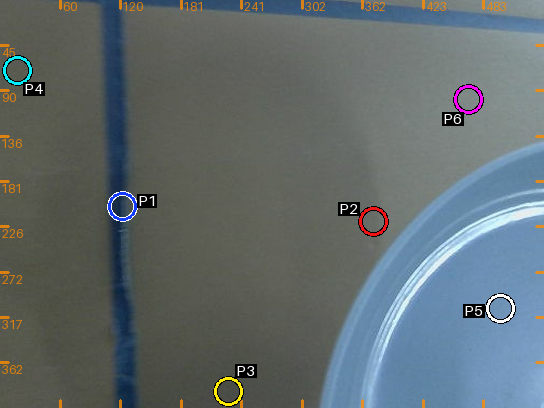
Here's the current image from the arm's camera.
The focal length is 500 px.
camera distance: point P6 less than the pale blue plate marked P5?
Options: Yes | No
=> No
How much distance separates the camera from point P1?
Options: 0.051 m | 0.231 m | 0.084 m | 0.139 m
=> 0.231 m
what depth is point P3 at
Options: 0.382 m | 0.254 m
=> 0.254 m
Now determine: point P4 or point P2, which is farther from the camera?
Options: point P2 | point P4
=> point P2
